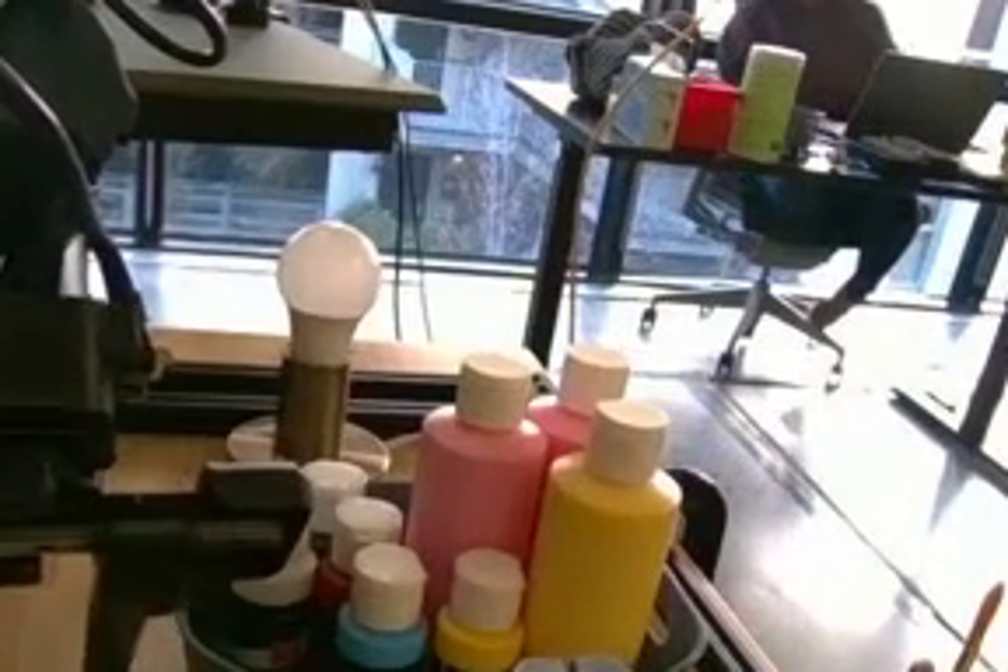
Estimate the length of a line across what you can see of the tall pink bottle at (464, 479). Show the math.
Real size ≈ 5.0 cm
Edges: (414, 471), (541, 492)
Size in pixels = √((541 - 414)² + (492 - 471)²) = 129 px
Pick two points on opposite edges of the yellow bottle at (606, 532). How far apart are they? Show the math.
Real size ≈ 4.9 cm
Edges: (539, 519), (669, 545)
Size in pixels = √((669 - 539)² + (545 - 519)²) = 133 px
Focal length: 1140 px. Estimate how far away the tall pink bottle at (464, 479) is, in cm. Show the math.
Depth = focal length × real size / size in pixels = 1140 × 5.0 / 129 = 44.2 cm
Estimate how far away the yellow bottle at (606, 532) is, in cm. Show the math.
Depth = focal length × real size / size in pixels = 1140 × 4.9 / 133 = 42.0 cm
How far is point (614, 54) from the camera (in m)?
2.580
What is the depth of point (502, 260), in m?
3.740
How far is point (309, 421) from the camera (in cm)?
66.0
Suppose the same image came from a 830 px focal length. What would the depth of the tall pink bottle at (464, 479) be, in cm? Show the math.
Depth = focal length × real size / size in pixels = 830 × 5.0 / 129 = 32.2 cm
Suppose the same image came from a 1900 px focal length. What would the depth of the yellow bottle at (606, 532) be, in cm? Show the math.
Depth = focal length × real size / size in pixels = 1900 × 4.9 / 133 = 70.0 cm
